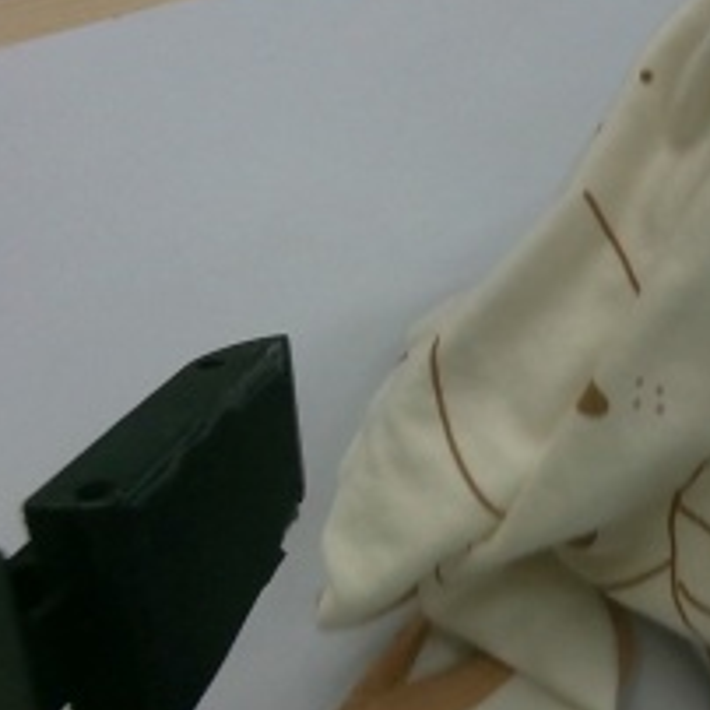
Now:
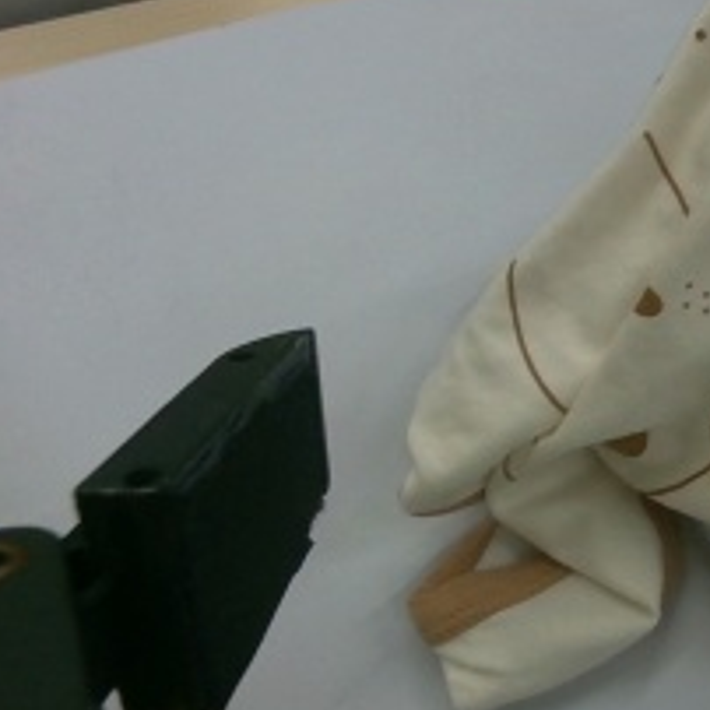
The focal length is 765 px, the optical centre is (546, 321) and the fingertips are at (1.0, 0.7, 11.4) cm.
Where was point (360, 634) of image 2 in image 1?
out of view
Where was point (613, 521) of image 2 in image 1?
[559, 616]
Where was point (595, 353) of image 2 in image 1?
[534, 448]
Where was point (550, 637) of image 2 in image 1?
out of view
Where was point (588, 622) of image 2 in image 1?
out of view
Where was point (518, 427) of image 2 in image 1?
[447, 536]
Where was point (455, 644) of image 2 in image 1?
out of view
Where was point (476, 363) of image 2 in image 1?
[397, 460]
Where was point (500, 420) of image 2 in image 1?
[427, 528]
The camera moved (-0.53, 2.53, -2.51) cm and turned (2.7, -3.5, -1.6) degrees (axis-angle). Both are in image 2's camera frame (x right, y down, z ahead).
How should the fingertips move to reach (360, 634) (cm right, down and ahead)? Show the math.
Match in image 1: out of view, so can't triangulate
Depth by eye ≈ 19.5 cm
Right of the camera = (x - centre x) * depth / focal length = (360 - 546) * 19.5 / 765 = -4.7 cm
Down from the camera = (y - centre y) * depth / focal length = (634 - 321) * 19.5 / 765 = 8.0 cm
Offset = (right, down, depth) - fingertips = (-4.7, 8.0, 19.5) - (1.0, 0.7, 11.4) = (-5.7, 7.3, 8.1) cm
Would the fingertips close on that exact spot? no
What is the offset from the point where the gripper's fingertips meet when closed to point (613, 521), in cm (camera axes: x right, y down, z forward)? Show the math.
Match in image 1: (559, 616)
Lens distortion: small
With the camera's turn undone = (559, 616) rotated by (-2.7, 3.5, 1.6) degrees = (598, 660)
Parallax in y = 660 - 521 = 139 px
Pixels from centre = 660 - 321 = 339 px
Depth = (focal length * move down - pixels from centre * move ahead) / parallax = (765 * 2.53 - 339 * (-2.51)) / 139 = (1935.45 - (-850.89)) / 139 = 2786.34 / 139 = 20.0 cm
Right of the camera = (x - centre x) * depth / focal length = (613 - 546) * 20.0 / 765 = 1.8 cm
Down from the camera = (y - centre y) * depth / focal length = (521 - 321) * 20.0 / 765 = 5.2 cm
Offset = (right, down, depth) - fingertips = (1.8, 5.2, 20.0) - (1.0, 0.7, 11.4) = (0.8, 4.5, 8.6) cm
Would the fingertips close on that exact spot? no
